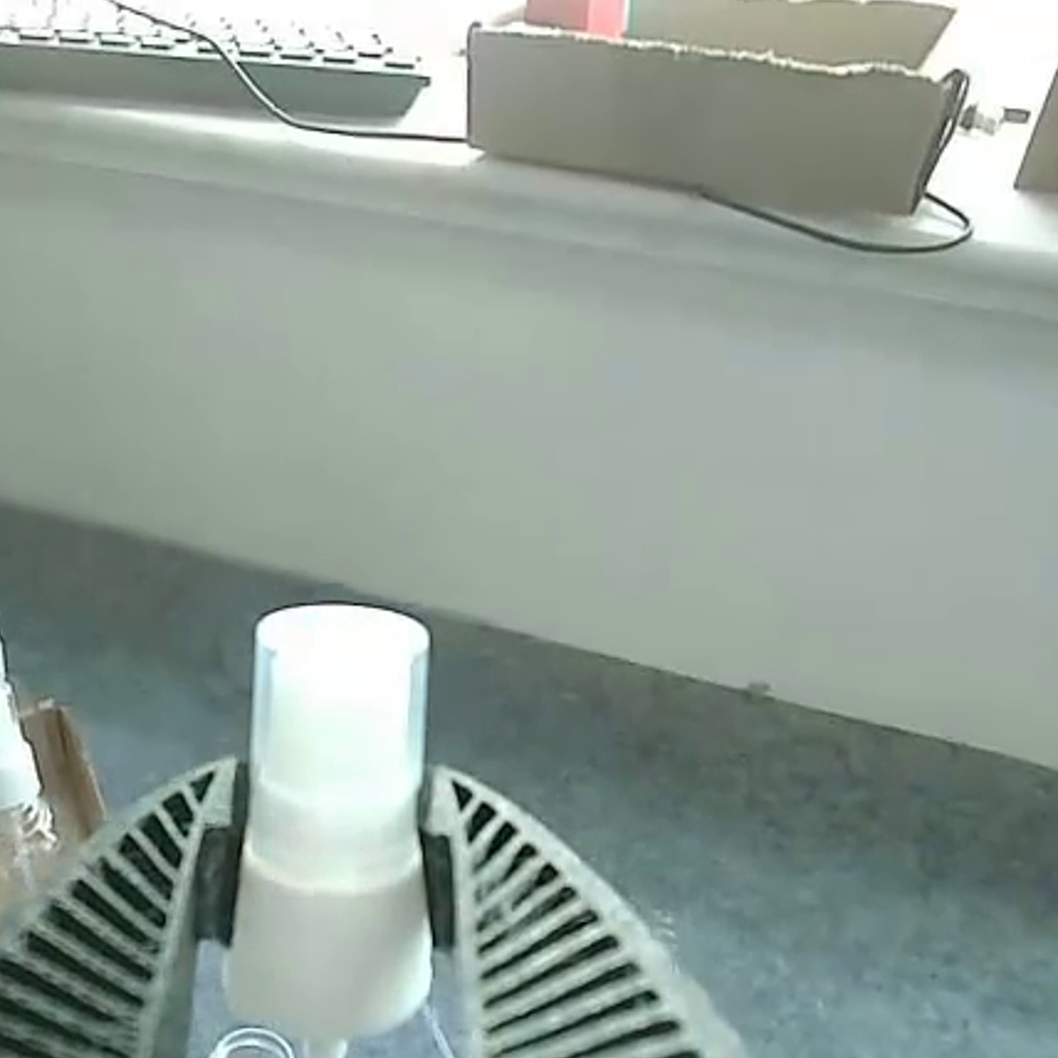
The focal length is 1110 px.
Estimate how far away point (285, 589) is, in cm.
65.9
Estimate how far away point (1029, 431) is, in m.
0.467
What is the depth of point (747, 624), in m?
0.574
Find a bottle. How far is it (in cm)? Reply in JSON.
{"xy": [16, 829], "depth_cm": 39.3}
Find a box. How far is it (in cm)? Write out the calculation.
Position in the image: (757, 100)
Opposite edges: (470, 86), (954, 111)
Size in the image = √((954 - 470)² + (111 - 86)²) = 485 px
True size ≈ 17.6 cm
Distance from the camera = focal length · true size / size in the image = 1110 · 17.6 / 485 = 40.3 cm
